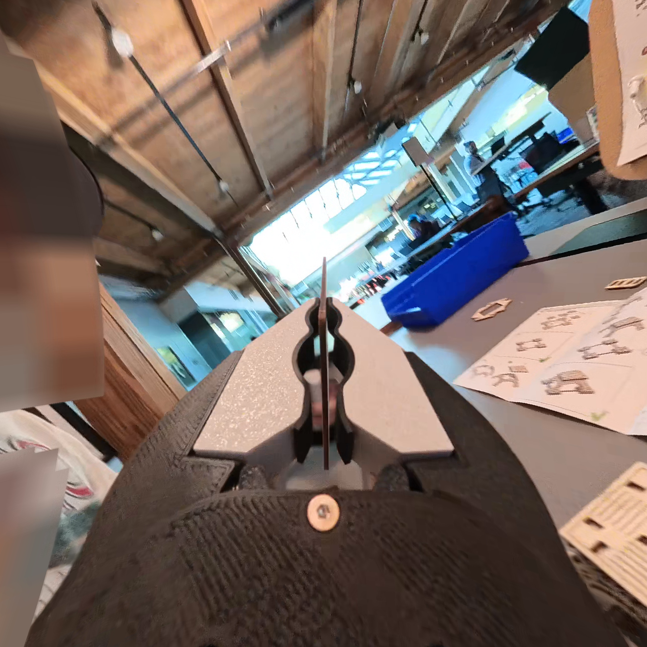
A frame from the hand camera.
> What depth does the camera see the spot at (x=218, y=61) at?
238 centimeters
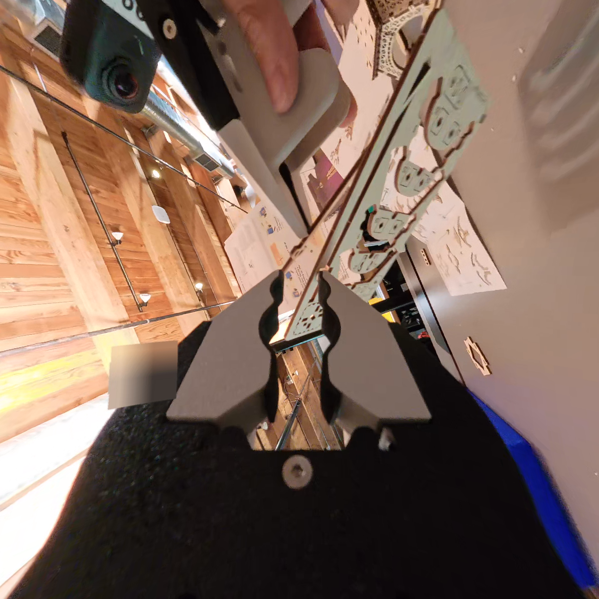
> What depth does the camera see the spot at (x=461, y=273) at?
31 centimeters
